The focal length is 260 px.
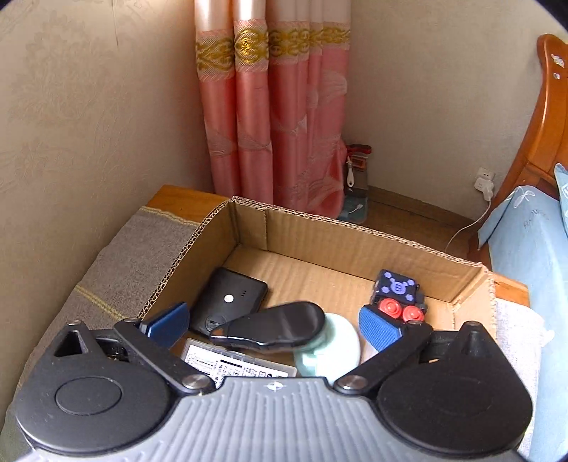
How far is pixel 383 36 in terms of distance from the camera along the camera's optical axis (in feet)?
2.117

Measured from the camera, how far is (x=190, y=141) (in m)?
0.442

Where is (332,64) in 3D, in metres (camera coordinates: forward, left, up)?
(0.565, -0.150, 0.467)

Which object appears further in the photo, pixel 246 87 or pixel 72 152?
pixel 246 87

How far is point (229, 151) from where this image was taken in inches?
16.86

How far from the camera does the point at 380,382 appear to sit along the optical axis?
0.187 feet

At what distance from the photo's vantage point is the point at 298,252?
0.258m

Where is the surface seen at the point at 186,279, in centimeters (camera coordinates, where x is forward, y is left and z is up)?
(20.4, 7.1, -2.8)

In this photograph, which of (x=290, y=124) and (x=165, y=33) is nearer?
(x=165, y=33)

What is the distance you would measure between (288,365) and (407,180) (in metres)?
1.078

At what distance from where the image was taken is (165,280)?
0.598ft

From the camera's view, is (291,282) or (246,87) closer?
(291,282)

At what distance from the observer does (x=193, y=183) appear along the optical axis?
0.491 m

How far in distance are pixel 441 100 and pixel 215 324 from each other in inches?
40.59

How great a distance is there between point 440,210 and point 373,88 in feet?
2.021

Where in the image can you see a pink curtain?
(273, 117)

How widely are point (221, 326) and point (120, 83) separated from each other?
322mm

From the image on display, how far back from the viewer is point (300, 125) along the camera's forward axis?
0.496 m

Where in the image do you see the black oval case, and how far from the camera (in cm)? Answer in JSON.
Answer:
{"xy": [270, 329], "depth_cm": 19.2}
